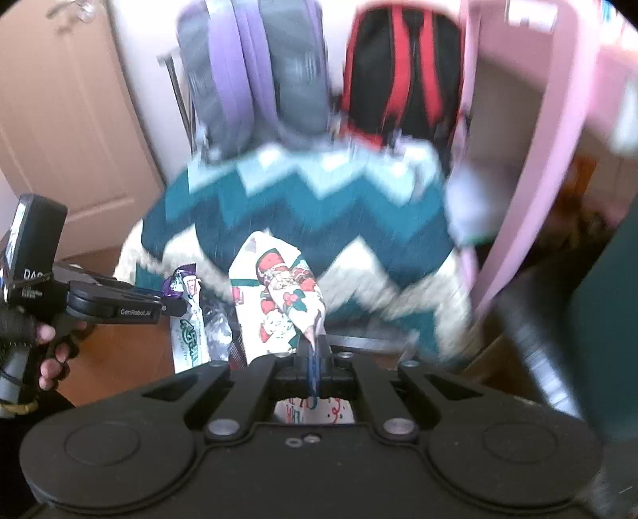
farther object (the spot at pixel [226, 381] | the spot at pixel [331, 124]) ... The spot at pixel [331, 124].
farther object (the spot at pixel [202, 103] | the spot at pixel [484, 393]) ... The spot at pixel [202, 103].
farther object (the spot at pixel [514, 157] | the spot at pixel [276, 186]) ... The spot at pixel [514, 157].
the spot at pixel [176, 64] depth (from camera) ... 62.3 centimeters.
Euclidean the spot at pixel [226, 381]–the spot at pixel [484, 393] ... 7.3 centimeters.
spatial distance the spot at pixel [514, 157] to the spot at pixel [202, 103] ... 87.1 centimeters.
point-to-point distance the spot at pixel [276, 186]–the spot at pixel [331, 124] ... 21.6 centimeters.
